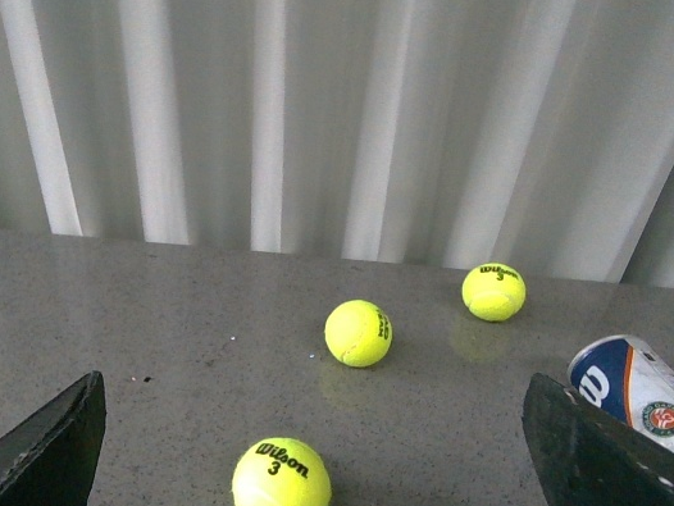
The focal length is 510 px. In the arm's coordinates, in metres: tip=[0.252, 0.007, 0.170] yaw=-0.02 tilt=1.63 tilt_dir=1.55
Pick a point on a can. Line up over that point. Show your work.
Can: at (620, 375)
Where the gripper would land: below the image
Offset right in the image ≈ 0.278 m
Offset up in the image ≈ 0.242 m
Image right, in the arm's axes = (cos(yaw), sin(yaw)) = (cos(-0.02), sin(-0.02)) = (1.000, -0.020)
Image up, in the arm's axes = (-sin(yaw), cos(yaw)) = (0.020, 1.000)
Move = offset right × image right + offset up × image up = 0.278 × (1.000, -0.020) + 0.242 × (0.020, 1.000) = (0.283, 0.236) m
Goal = tip + move = (0.252, 0.007) + (0.283, 0.236) = (0.535, 0.243) m
Distance to move = √(0.283² + 0.236²) = 0.368 m
Already lined up (within 0.02 m)? 0.368 ≥ 0.02, so no
